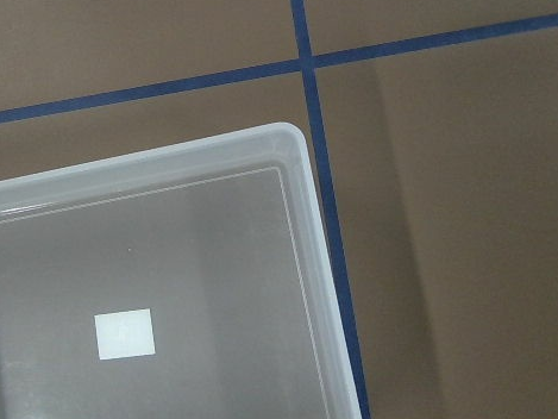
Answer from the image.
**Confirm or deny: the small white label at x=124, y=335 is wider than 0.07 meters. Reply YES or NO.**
NO

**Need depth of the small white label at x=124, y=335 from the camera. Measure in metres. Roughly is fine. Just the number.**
0.44

